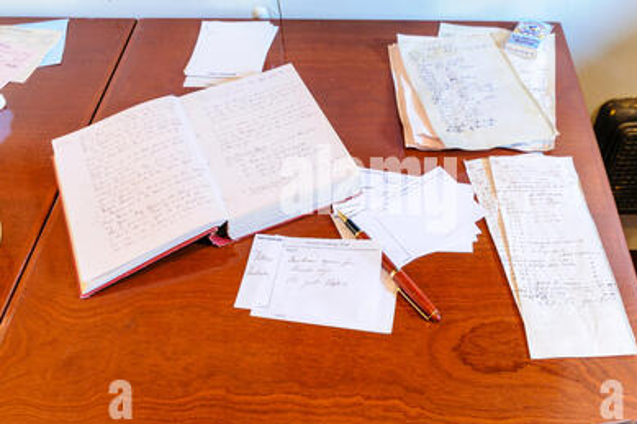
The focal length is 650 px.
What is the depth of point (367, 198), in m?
0.749
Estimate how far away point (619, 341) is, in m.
0.639
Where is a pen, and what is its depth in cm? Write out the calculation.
Location: (400, 279)
Edges: (338, 212), (438, 320)
Apparent size = sqrt((438 - 338)**2 + (320 - 212)**2) = 147 px
True size ~ 15.0 cm
Distance = focal length * true size / apparent size = 650 * 15.0 / 147 = 66.3 cm
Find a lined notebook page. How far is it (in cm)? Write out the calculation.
Location: (133, 187)
Edges: (82, 290), (182, 112)
Apparent size = sqrt((182 - 82)**2 + (290 - 112)**2) = 204 px
True size ~ 22.4 cm
Distance = focal length * true size / apparent size = 650 * 22.4 / 204 = 71.4 cm
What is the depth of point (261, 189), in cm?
72.1
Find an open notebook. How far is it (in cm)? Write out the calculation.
Location: (197, 172)
Edges: (66, 212), (331, 130)
Apparent size = sqrt((331 - 66)**2 + (212 - 130)**2) = 277 px
True size ~ 31.4 cm
Distance = focal length * true size / apparent size = 650 * 31.4 / 277 = 73.7 cm
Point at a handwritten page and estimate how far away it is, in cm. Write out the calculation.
Location: (555, 259)
Edges: (515, 157), (595, 356)
Apparent size = sqrt((595 - 515)**2 + (356 - 157)**2) = 214 px
True size ~ 22.9 cm
Distance = focal length * true size / apparent size = 650 * 22.9 / 214 = 69.6 cm
